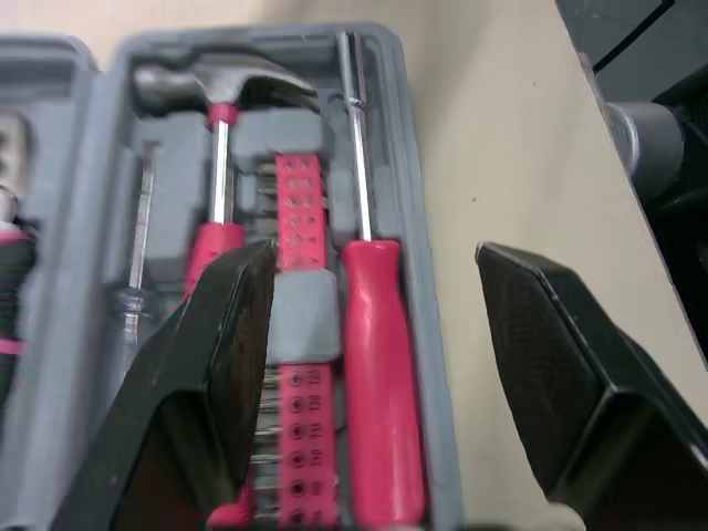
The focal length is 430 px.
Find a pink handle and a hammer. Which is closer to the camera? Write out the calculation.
Pink handle: at (382, 415), depth ≈ 11.8 cm
Hammer: at (212, 83), depth ≈ 16.4 cm
Depths: 11.8 < 16.4
Answer: pink handle
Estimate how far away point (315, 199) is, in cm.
14.7
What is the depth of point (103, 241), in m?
0.143
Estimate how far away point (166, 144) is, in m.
0.157
